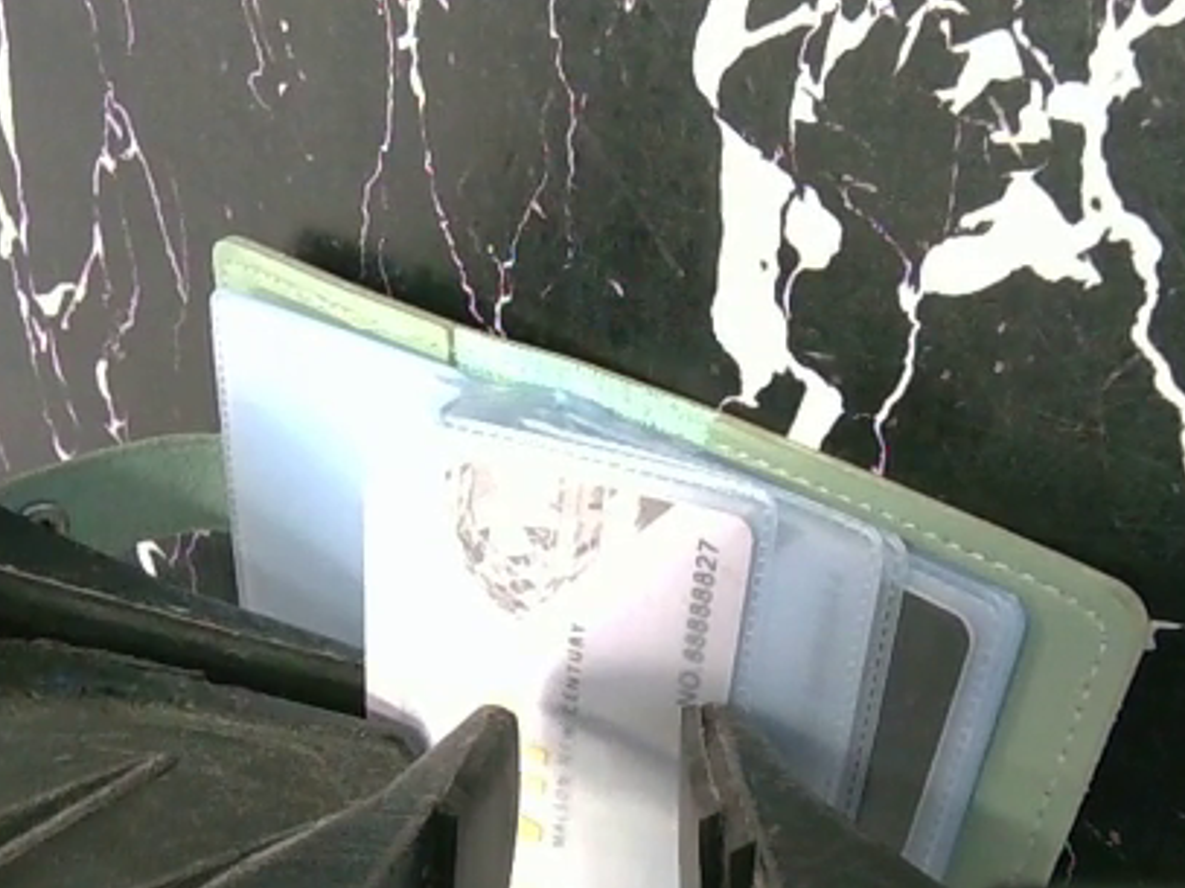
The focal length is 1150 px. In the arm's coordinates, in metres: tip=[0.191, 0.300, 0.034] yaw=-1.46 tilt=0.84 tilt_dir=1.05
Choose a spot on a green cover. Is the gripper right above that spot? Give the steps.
Green cover: at (1087, 627)
Going straight down, the gripper lands at: (629, 707)
Offset right in the picture ≈ 0.054 m
Offset up in the picture ≈ 0.024 m
Picture right, in the arm's axes = (cos(yaw), sin(yaw)) = (cos(-1.46), sin(-1.46)) = (0.111, -0.994)
Picture up, in the arm's axes = (-sin(yaw), cos(yaw)) = (0.994, 0.111)
Move = offset right × picture right + offset up × picture up = 0.054 × (0.111, -0.994) + 0.024 × (0.994, 0.111) = (0.030, -0.051) m
New position = tip + move = (0.191, 0.300) + (0.030, -0.051) = (0.221, 0.249) m
Length of the move = √(0.030² + (-0.051)²) = 0.059 m
Lined up (within 0.02 m)? 0.059 ≥ 0.02, so no
